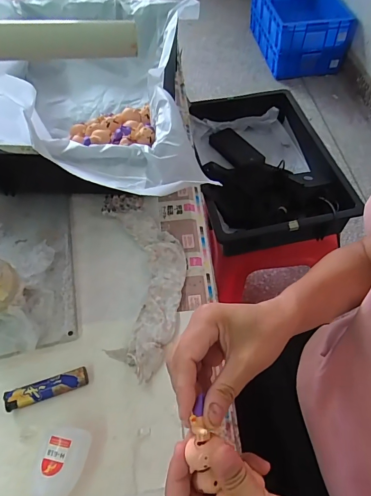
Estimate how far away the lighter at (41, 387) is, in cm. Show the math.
Endpoints: (4, 403), (88, 375)
Real size ≈ 9.3 cm
Size in the image = √((88 - 4)² + (403 - 375)²) = 89 px
Focal length ≈ 350 px
Depth = focal length × real size / size in the image = 350 × 9.3 / 89 = 36.6 cm
